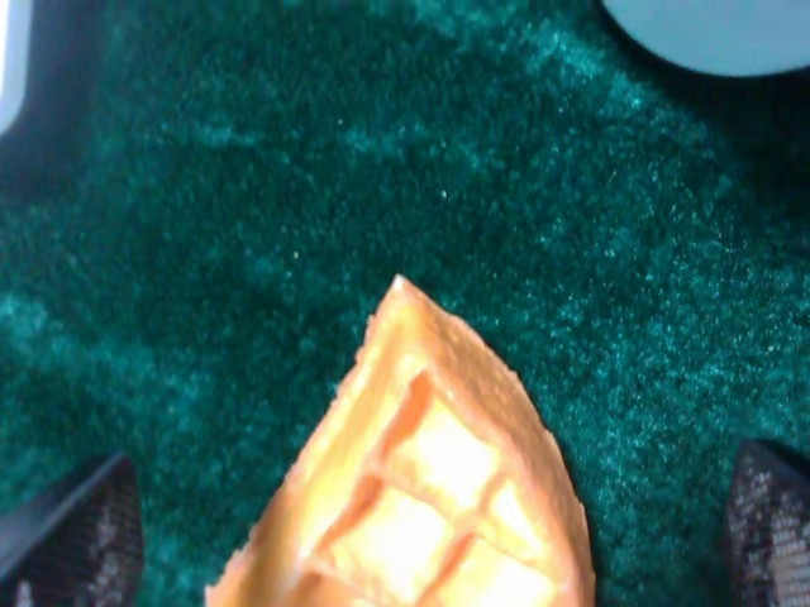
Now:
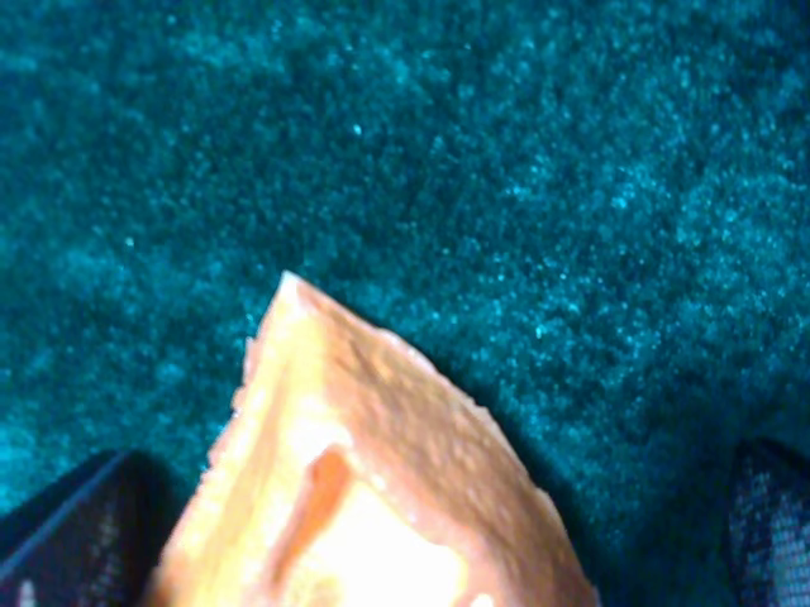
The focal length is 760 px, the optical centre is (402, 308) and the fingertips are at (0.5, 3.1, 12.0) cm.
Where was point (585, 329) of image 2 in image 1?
[583, 335]
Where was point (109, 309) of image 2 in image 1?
[274, 298]
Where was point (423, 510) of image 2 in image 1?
[475, 415]
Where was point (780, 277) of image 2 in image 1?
[716, 309]
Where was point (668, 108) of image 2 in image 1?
[643, 193]
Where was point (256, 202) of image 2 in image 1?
[376, 236]
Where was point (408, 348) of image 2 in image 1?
[468, 329]
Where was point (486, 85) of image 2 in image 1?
[527, 172]
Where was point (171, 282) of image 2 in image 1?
[316, 283]
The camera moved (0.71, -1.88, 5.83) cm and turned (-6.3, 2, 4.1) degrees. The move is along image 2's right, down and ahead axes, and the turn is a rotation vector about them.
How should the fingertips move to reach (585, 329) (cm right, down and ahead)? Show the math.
Match in image 1: (583, 335)
Lens distortion: small
With the camera's turn undone = (583, 335) rotated by (6.3, -2, -4.1) degrees = (554, 239)
Shift in y = 239 − 329 = -90 px
Pixels from centre = 239 − 308 = -69 px
Depth = (focal length × move down − pixels from centre × move ahead) / shift = (760 × (-1.88) − (-69) × 5.83) / (-90) = (-1428.8 − (-402.27)) / (-90) = -1026.53 / (-90) = 11.4 cm
Right of the camera = (x − centre x) × depth / focal length = (585 − 402) × 11.4 / 760 = 2.7 cm
Down from the camera = (y − centre y) × depth / focal length = (329 − 308) × 11.4 / 760 = 0.3 cm
From the fingertips = (right, down, depth) − fingertips = (2.7, 0.3, 11.4) − (0.5, 3.1, 12.0) = (2.2, -2.8, -0.6) cm
Between the fingers? no
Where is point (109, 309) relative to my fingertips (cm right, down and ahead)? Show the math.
Match in image 1: (274, 298)
Lens distortion: small
With the camera's turn undone = (274, 298) rotated by (6.3, -2, -4.1) degrees = (242, 224)
Shift in x = 242 − 109 = 133 px
Pixels from centre = 242 − 402 = -160 px
Depth = (focal length × move right − pixels from centre × move ahead) / shift = (760 × 0.71 − (-160) × 5.83) / 133 = (539.6 − (-932.8)) / 133 = 1472.4 / 133 = 11.1 cm
Right of the camera = (x − centre x) × depth / focal length = (109 − 402) × 11.1 / 760 = -4.3 cm
Down from the camera = (y − centre y) × depth / focal length = (309 − 308) × 11.1 / 760 = 0.0 cm
From the fingertips = (right, down, depth) − fingertips = (-4.3, 0.0, 11.1) − (0.5, 3.1, 12.0) = (-4.8, -3.1, -0.9) cm
Between the fingers? no
